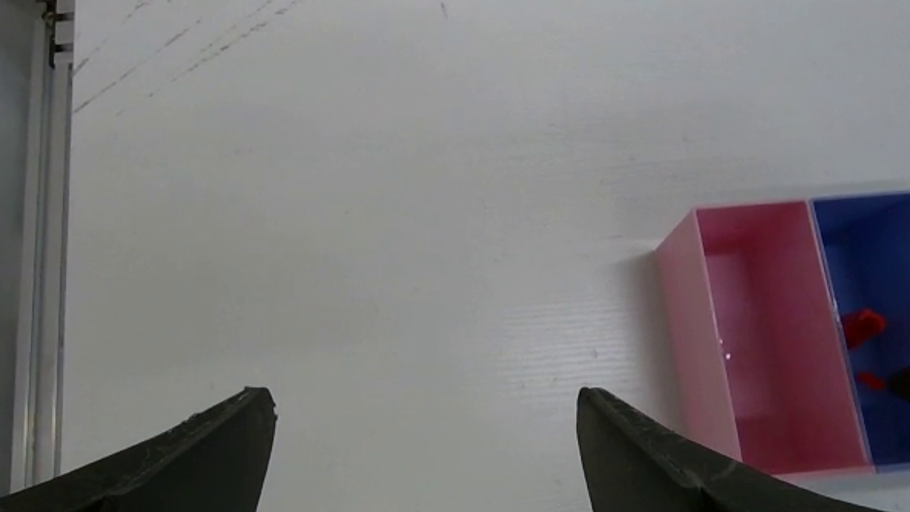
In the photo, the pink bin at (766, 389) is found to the right of the gripper.
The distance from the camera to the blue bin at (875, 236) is 40.6 cm.
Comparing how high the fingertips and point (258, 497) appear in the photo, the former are higher.
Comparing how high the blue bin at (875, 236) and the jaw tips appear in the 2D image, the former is higher.
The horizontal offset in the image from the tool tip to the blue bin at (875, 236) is 30.1 cm right.
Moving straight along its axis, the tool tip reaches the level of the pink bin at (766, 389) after 14.7 cm.
